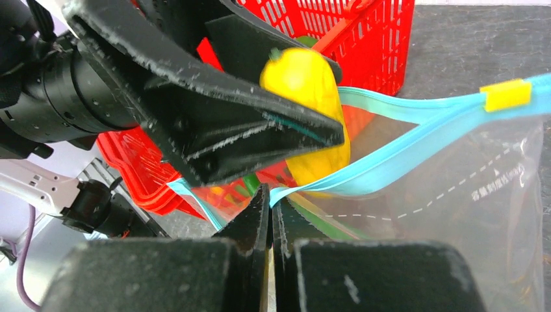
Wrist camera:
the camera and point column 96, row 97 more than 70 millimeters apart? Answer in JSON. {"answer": true}
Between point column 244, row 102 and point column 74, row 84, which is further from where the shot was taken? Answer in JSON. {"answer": "point column 74, row 84"}
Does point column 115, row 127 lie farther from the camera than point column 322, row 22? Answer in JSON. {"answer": false}
